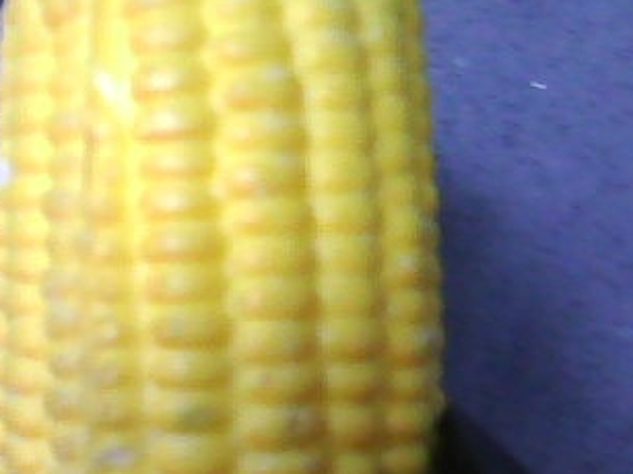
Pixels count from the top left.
Question: How far is the point at (141, 433) from where the picture was taken? I need it in centimeters.
Answer: About 7.7 cm from the camera.

Question: the depth at the point at (380, 44)? I need it in centimeters.
Answer: Maybe 8.7 cm.

Question: Is the point at (607, 31) in excess of 100 cm from the lens?
Answer: No.

Question: Camera-to-point at (56, 50) range? I need it in centimeters.
Answer: It's about 8.6 cm away.

Question: Depth-wise, the point at (132, 390) or the point at (497, 36): which comes first?
Answer: The point at (132, 390).

